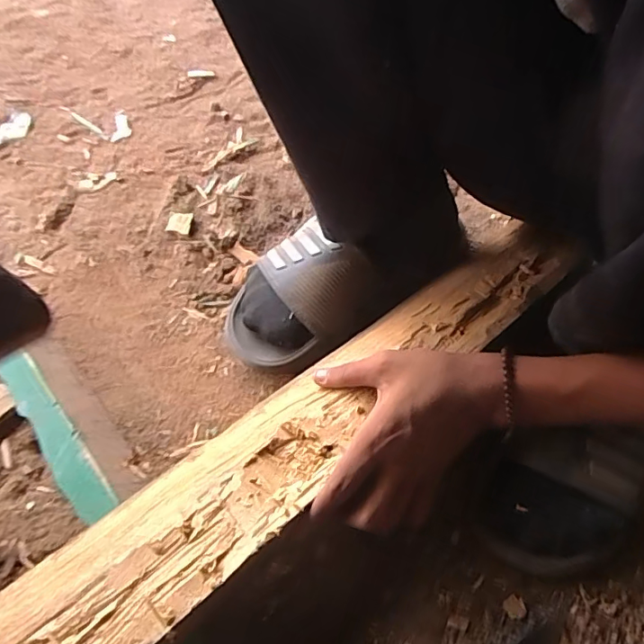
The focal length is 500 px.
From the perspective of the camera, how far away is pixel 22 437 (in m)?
0.439

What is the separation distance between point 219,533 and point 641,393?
0.261 metres

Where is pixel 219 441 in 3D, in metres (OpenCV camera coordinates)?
(-0.067, 0.084, 0.366)

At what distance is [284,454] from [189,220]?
1.100ft

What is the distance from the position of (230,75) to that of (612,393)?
27.87 inches

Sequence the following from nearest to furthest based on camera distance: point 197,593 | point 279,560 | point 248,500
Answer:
point 197,593 → point 248,500 → point 279,560

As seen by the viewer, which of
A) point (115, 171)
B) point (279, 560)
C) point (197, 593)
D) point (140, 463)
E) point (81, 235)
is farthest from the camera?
point (115, 171)

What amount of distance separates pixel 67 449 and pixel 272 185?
13.68 inches

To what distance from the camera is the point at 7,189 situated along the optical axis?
2.107 feet

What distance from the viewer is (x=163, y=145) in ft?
2.241

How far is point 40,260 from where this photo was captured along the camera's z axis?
0.565 meters

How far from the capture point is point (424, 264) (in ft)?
1.509

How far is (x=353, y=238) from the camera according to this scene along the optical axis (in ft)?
1.329

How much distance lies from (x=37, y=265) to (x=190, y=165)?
0.199 meters

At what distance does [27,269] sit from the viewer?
0.558 m

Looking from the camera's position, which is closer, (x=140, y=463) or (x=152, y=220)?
(x=140, y=463)

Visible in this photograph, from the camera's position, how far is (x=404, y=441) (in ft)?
1.004

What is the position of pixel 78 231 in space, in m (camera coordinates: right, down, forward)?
(-0.244, -0.092, 0.590)

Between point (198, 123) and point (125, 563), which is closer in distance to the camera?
point (125, 563)

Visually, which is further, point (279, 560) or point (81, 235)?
point (81, 235)

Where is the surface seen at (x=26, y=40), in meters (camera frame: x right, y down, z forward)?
(-0.417, -0.410, 0.856)

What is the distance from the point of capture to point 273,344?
44.2cm

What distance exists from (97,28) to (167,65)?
154 mm
